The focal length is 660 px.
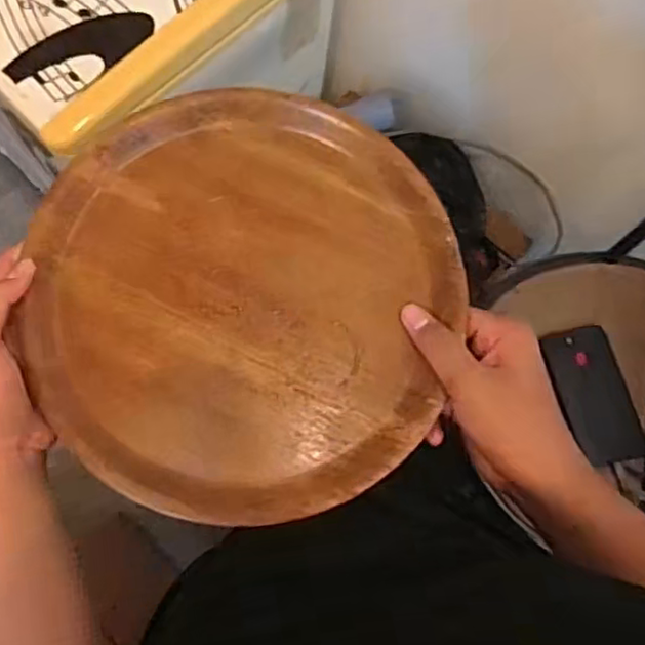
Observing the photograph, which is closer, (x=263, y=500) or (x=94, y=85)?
(x=263, y=500)

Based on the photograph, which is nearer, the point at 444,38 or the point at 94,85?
the point at 94,85

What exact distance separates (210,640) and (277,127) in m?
0.360

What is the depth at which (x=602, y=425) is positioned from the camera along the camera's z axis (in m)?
0.783

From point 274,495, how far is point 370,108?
3.180 feet

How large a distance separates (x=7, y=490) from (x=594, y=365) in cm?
65.2

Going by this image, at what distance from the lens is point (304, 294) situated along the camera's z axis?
45.4cm

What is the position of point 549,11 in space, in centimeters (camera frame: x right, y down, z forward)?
(29.2, -41.3, 90.1)

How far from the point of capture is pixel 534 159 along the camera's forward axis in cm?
109.1

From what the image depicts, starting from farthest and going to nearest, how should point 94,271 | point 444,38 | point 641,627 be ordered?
point 444,38
point 94,271
point 641,627

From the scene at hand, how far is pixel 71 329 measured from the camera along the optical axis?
0.425m

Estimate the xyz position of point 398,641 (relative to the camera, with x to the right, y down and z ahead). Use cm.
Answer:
(4.7, 21.0, 45.0)

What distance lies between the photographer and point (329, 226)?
466 millimetres

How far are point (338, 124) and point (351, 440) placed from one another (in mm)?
222

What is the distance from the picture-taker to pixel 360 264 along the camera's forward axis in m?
0.464

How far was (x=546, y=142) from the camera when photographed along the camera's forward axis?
3.449ft

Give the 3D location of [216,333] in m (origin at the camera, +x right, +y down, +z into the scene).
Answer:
(-0.074, 0.007, 0.441)

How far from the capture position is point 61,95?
77.5 centimetres

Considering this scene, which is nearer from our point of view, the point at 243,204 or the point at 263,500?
the point at 263,500

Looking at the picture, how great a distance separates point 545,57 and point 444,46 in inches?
6.60

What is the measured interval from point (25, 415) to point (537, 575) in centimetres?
32.8

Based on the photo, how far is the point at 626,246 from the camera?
2.893 ft

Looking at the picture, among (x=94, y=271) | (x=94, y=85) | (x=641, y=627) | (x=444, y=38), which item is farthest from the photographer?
(x=444, y=38)
